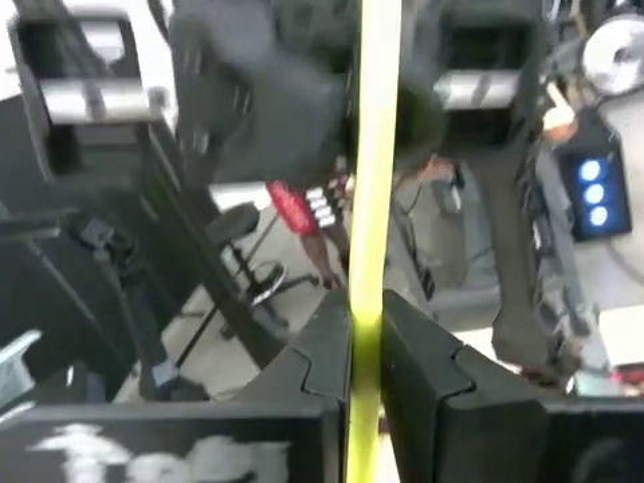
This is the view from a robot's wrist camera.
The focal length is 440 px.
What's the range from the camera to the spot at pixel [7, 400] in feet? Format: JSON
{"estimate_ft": 6.0}

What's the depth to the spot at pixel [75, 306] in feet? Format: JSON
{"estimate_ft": 8.3}

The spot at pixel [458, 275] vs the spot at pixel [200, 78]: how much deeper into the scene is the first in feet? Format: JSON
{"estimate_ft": 6.0}

